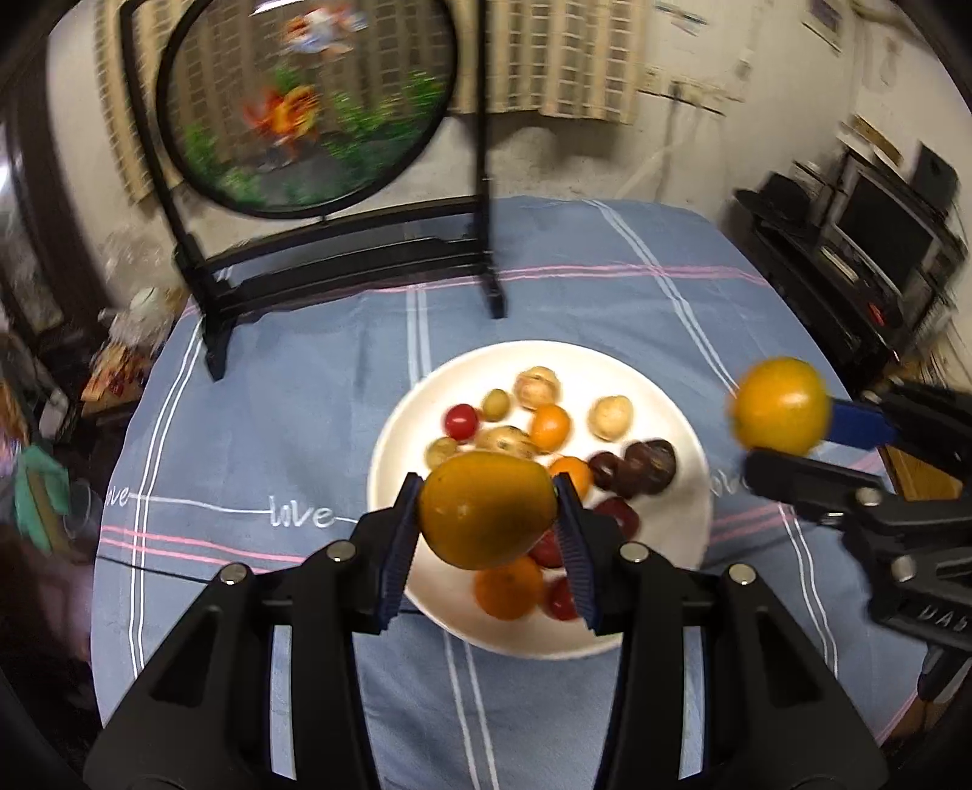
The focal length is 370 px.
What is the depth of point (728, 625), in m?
0.050
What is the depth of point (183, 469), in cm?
26.9
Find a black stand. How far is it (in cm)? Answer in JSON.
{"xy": [413, 259], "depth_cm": 40.4}
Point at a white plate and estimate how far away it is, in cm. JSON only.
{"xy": [676, 519], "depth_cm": 24.6}
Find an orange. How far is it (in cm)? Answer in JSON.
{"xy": [508, 590], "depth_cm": 19.7}
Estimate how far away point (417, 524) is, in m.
0.103
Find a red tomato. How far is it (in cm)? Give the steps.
Pixel: (460, 423)
Edge pixels: (461, 404), (461, 442)
Span in pixels = 442 - 404 = 38 px
Real span ~ 2.9 cm
Depth = focal length * real span / span in pixels = 370 * 2.9 / 38 = 28.2 cm
